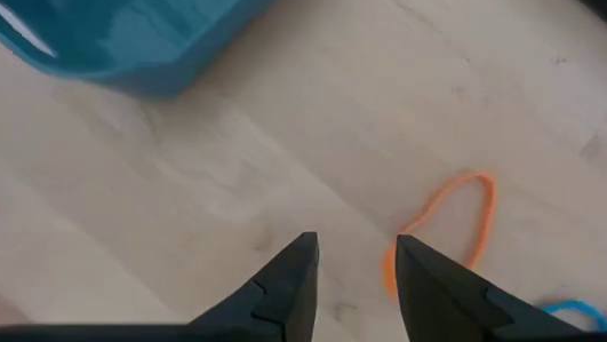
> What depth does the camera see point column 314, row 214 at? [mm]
It's roughly 180 mm from the lens.
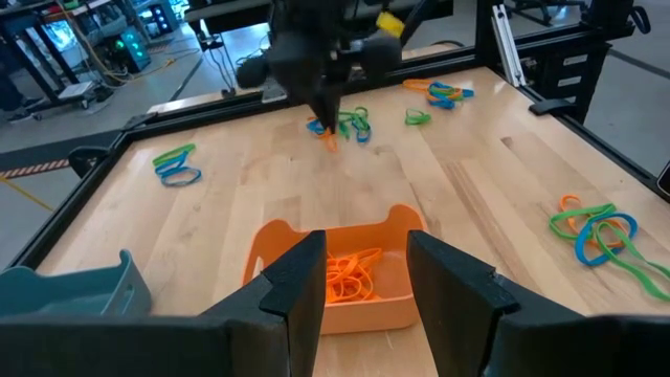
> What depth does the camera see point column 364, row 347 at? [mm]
It's roughly 276 mm from the lens.
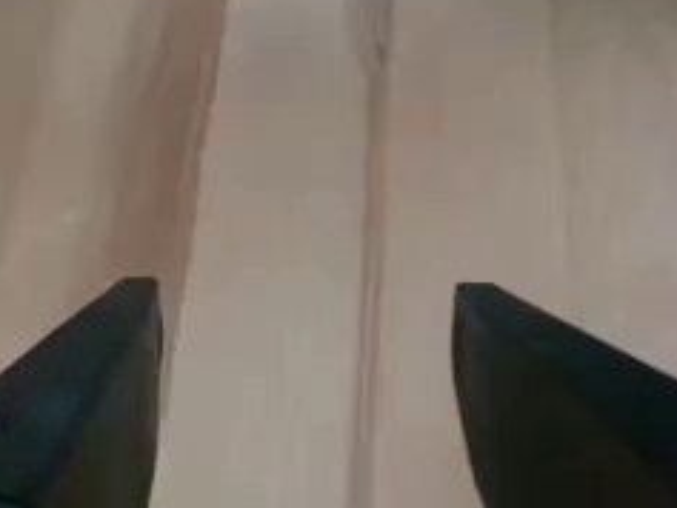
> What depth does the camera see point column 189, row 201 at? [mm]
It's roughly 232 mm from the lens.
